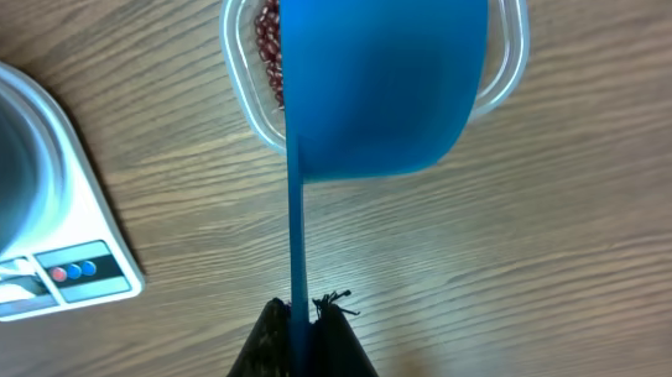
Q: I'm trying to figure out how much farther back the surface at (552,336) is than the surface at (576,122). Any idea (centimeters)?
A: 6.5
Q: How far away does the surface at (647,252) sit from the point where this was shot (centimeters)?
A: 33.2
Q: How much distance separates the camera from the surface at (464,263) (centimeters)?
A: 33.9
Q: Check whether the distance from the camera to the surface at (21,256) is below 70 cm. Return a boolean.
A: true
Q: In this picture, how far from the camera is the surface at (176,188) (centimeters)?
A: 32.1
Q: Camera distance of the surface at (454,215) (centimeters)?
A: 32.5
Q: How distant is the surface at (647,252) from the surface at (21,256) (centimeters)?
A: 51.3
